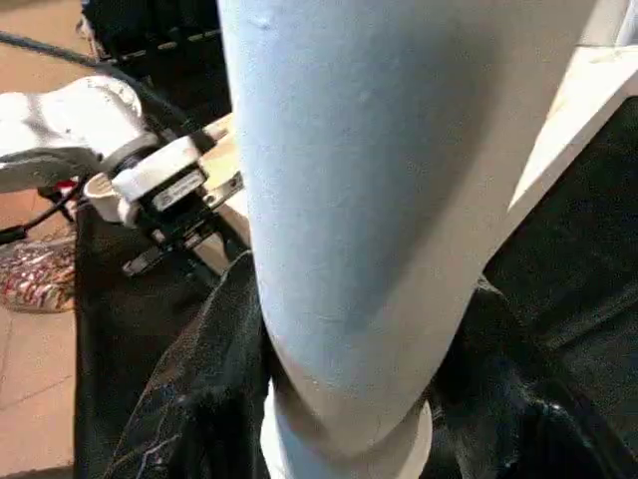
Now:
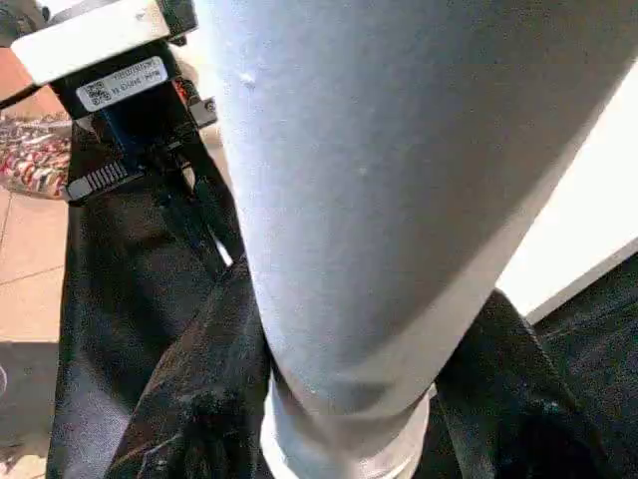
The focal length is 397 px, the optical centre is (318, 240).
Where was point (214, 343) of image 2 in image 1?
on the gripper
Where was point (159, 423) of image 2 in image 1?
on the gripper
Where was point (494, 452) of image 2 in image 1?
on the gripper
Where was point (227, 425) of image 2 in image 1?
on the gripper
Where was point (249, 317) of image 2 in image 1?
on the gripper
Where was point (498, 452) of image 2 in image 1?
on the gripper
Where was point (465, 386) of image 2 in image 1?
on the gripper
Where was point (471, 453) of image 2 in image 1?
on the gripper
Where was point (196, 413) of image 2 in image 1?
on the gripper
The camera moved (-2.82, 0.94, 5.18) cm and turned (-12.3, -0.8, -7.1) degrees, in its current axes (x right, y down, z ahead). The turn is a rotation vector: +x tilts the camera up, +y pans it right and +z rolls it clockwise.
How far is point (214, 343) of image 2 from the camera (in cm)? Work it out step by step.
Match in image 1: it moves with the camera, so can't triangulate
Estimated depth ≈ 7.1 cm
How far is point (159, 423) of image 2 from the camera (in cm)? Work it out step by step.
Match in image 1: it moves with the camera, so can't triangulate
Estimated depth ≈ 6.0 cm
